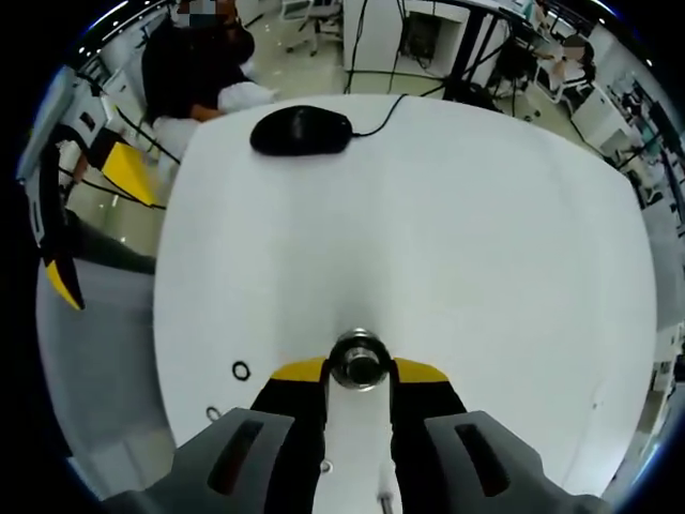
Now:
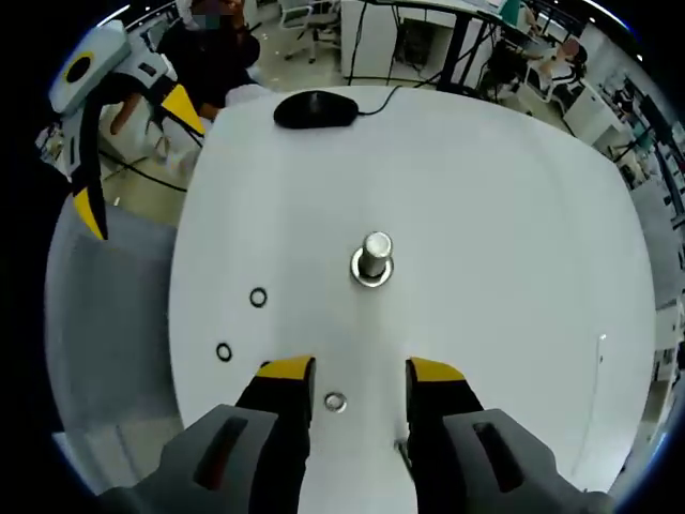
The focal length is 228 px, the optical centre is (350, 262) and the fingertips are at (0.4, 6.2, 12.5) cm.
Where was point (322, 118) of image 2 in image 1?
[308, 144]
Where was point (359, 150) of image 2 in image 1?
[352, 177]
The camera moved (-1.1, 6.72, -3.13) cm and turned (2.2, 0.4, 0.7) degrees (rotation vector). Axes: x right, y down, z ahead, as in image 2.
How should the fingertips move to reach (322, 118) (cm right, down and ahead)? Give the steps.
Match in image 1: (308, 144)
Lens distortion: too large to triangulate
Depth by eye ≈ 23.7 cm
Right of the camera ≈ -3.4 cm
Down from the camera ≈ -17.6 cm
Offset = (right, down, depth) - fingertips = (-3.4, -17.6, 23.7) - (0.4, 6.2, 12.5) = (-3.8, -23.8, 11.2) cm
Would the fingertips close on that exact spot? no
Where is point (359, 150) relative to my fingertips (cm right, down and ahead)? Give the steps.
Match in image 1: (352, 177)
Lens distortion: too large to triangulate
Depth by eye ≈ 23.7 cm
Right of the camera ≈ 0.9 cm
Down from the camera ≈ -12.7 cm
Offset = (right, down, depth) - fingertips = (0.9, -12.7, 23.7) - (0.4, 6.2, 12.5) = (0.5, -18.9, 11.2) cm
Would the fingertips close on that exact spot? no
